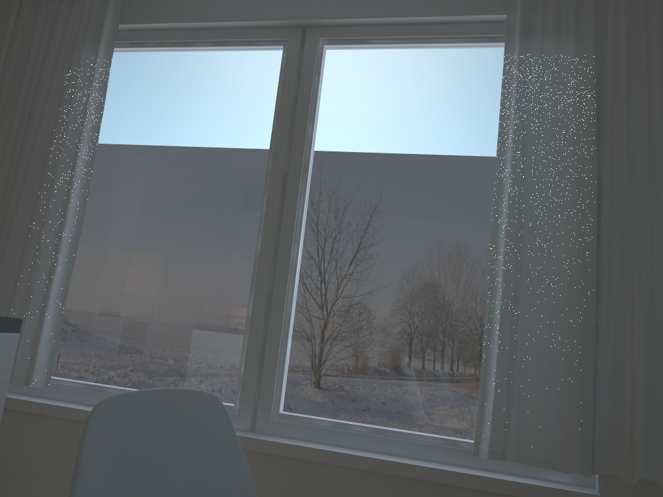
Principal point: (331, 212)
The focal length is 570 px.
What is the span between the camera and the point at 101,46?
2.95 meters

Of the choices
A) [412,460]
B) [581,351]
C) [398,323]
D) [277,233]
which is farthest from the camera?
[277,233]

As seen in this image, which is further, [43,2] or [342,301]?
[43,2]

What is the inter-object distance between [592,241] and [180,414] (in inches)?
70.0

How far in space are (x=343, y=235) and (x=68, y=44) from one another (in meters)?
1.78

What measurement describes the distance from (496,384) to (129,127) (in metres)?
2.16

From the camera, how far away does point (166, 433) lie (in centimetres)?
86

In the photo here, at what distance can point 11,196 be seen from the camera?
2824mm

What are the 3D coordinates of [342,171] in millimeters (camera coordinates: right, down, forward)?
(50, -189, 2667)

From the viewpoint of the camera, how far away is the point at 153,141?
2.94 meters

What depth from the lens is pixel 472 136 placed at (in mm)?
2560

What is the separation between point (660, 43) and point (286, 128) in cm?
163

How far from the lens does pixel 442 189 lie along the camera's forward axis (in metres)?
2.54

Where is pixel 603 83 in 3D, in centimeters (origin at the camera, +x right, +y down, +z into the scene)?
(111, -53, 235)

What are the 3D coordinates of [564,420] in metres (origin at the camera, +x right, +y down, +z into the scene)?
(0.83, 0.74, 2.03)

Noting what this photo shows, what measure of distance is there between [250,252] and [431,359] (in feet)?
3.11

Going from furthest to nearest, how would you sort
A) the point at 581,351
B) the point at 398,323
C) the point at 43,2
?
1. the point at 43,2
2. the point at 398,323
3. the point at 581,351

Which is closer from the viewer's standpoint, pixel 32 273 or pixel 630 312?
pixel 630 312

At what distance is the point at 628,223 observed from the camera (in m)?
2.18

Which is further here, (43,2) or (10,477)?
(43,2)

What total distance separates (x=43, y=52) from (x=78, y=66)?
0.26m

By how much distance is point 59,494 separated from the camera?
2.54 meters

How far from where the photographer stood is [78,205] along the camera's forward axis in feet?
9.19
